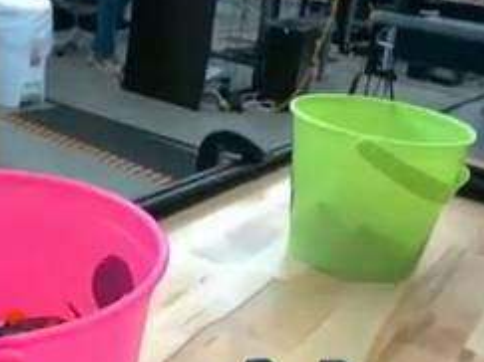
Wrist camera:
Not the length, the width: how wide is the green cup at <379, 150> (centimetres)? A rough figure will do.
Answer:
~12 centimetres
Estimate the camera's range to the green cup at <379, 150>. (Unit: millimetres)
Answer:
~439 millimetres
